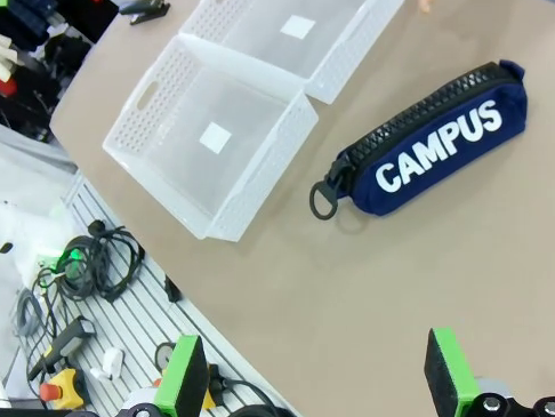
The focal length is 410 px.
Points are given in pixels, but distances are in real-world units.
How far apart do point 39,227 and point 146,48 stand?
1.558 feet

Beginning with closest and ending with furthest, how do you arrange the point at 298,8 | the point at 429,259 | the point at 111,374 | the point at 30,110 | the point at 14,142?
the point at 429,259 < the point at 298,8 < the point at 111,374 < the point at 14,142 < the point at 30,110

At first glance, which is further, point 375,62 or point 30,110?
point 30,110

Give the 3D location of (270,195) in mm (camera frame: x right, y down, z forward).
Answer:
(-10, -16, 526)

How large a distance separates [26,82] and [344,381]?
2411 millimetres

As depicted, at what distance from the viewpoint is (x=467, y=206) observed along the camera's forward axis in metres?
0.402

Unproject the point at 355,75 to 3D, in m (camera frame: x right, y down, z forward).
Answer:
(0.100, -0.173, 0.515)

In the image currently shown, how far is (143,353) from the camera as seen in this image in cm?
73.7

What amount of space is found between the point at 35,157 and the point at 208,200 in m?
1.898

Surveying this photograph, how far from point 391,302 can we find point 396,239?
68 mm

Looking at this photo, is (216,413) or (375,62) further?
(216,413)

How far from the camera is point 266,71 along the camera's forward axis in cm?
50.3

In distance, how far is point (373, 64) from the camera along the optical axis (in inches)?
19.95

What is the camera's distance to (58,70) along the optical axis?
2.806 m

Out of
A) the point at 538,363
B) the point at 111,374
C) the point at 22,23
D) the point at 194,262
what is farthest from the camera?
the point at 22,23

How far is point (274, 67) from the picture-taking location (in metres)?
0.485

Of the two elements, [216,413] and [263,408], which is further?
[216,413]

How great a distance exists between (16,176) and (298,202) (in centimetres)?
183.3

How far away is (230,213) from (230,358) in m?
0.284

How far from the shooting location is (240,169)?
22.10 inches

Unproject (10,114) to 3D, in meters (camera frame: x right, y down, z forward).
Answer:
(-1.582, -0.560, 2.058)

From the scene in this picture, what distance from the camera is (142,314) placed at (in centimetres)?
76.4

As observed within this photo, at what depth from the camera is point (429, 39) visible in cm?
47.8
